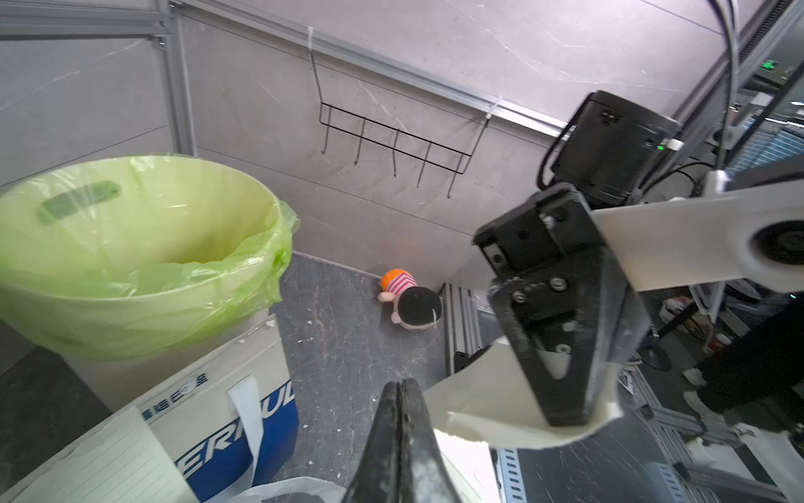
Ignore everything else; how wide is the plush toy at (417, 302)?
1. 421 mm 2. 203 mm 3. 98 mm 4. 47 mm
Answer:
3
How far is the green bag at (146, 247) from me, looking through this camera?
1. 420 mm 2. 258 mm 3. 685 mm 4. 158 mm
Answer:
1
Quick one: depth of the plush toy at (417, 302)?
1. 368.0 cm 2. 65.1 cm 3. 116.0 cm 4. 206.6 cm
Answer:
2
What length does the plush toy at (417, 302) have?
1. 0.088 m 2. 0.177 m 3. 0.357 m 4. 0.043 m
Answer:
2
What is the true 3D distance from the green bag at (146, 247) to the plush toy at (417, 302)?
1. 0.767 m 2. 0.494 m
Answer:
2
